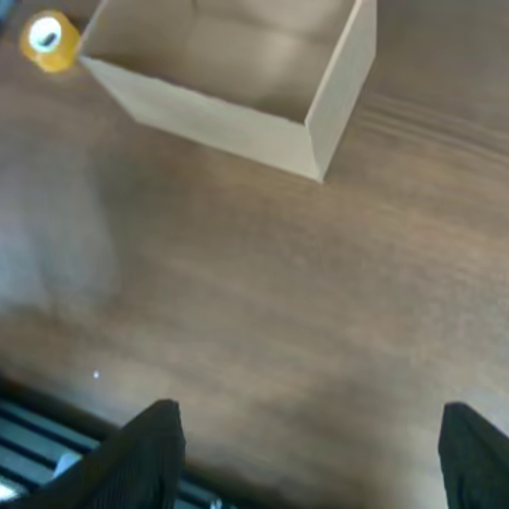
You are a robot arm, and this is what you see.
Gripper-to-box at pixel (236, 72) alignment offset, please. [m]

Shift it 0.08 metres to the left and 0.05 metres up.

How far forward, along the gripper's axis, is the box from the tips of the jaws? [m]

0.40 metres ahead.

